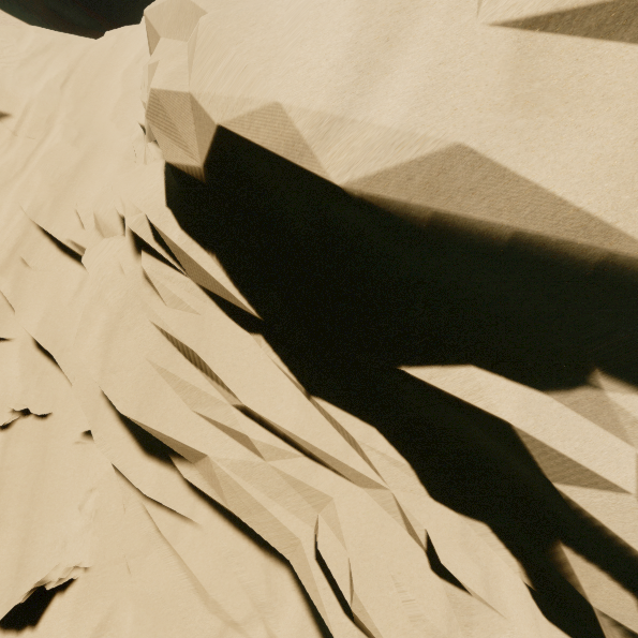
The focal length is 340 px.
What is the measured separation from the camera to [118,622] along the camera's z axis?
251 inches

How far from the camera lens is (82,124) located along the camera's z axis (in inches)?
429

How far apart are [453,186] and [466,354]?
61.9 inches

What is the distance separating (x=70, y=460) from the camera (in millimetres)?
7561

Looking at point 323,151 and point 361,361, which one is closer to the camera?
point 323,151

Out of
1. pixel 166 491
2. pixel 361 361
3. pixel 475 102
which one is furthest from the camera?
pixel 166 491

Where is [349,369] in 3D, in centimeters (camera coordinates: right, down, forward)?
(36, 60, 413)

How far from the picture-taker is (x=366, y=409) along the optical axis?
4429 mm

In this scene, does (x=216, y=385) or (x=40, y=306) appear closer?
(x=216, y=385)

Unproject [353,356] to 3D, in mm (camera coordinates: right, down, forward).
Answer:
(384, 418, 3880)

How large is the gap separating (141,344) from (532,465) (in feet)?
17.2

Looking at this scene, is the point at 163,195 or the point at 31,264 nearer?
the point at 163,195

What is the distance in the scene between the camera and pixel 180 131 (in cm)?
364

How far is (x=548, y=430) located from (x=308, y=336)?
259 cm

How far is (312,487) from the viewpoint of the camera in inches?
187

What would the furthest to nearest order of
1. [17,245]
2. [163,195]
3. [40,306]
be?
[17,245], [40,306], [163,195]

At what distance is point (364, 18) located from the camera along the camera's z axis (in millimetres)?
2499

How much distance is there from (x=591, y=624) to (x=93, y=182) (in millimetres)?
11700

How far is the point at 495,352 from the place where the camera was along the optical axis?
305 centimetres

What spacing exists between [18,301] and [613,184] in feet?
35.0

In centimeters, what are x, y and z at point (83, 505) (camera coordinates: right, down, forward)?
(-490, 386, 716)

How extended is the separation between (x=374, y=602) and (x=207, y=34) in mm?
6480

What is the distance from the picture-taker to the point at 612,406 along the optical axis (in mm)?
2769
